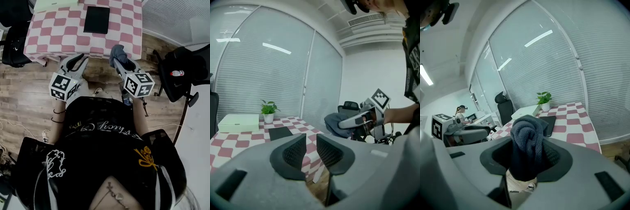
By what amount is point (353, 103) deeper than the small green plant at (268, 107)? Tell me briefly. Roughly 683 millimetres.
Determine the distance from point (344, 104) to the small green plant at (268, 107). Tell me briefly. 1266 millimetres or so.
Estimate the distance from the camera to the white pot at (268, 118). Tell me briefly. Close to 475 millimetres.
